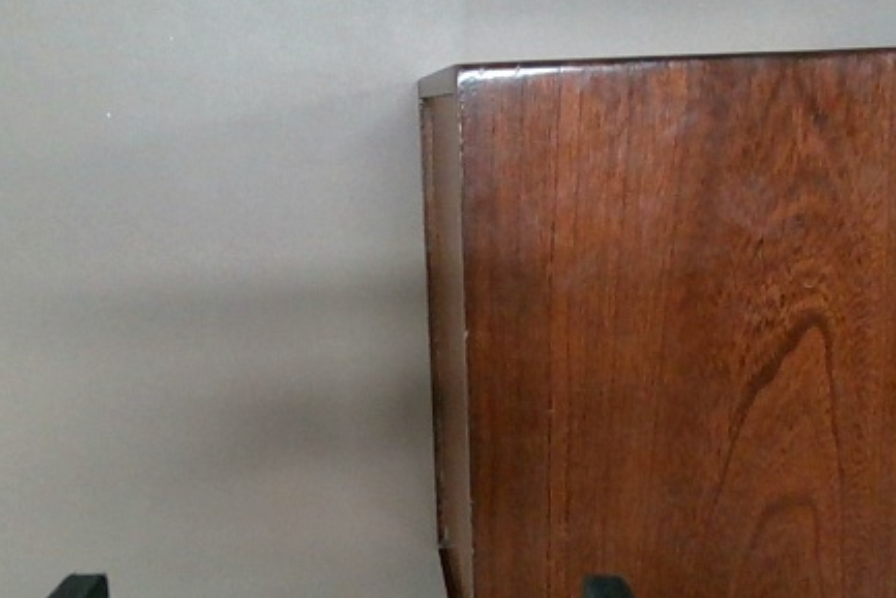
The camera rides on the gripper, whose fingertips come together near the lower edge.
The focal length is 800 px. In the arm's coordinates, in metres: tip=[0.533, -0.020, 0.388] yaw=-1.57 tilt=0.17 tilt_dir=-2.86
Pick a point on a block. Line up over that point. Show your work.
Block: at (725, 278)
Going straight down, the gripper lands at: (353, 242)
Gap right in the image ≈ 0.162 m
Gap up in the image ≈ 0.018 m, after correcting for the viewing angle (in raw pixels, the point is below the landing spot)
Image right, in the arm's axes = (cos(yaw), sin(yaw)) = (cos(-1.57), sin(-1.57)) = (0.001, -1.000)
Image up, in the arm's axes = (-sin(yaw), cos(yaw)) = (1.000, 0.001)
Move = gap right · image right + gap up · image up = 0.162 · (0.001, -1.000) + 0.018 · (1.000, 0.001) = (0.018, -0.162) m
New position = tip + move = (0.533, -0.020) + (0.018, -0.162) = (0.551, -0.182) m
Length of the move = √(0.018² + (-0.162)²) = 0.163 m
Lined up already (within 0.02 m)? 0.163 ≥ 0.02, so no
